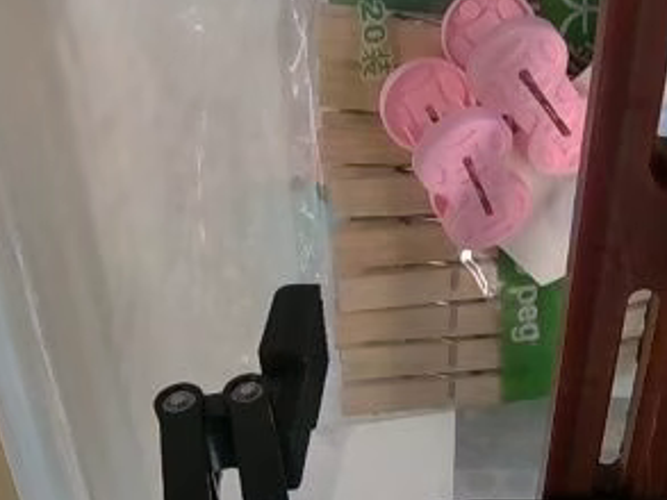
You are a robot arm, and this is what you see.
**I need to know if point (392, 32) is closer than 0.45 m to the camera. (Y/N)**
Y

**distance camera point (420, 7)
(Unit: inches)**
about 9.0 in

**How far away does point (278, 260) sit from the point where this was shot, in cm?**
about 30.5 cm

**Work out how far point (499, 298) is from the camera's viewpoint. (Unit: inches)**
about 10.5 in

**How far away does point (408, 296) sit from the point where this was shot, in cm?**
about 26.7 cm

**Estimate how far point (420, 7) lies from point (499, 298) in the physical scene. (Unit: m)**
about 0.091 m

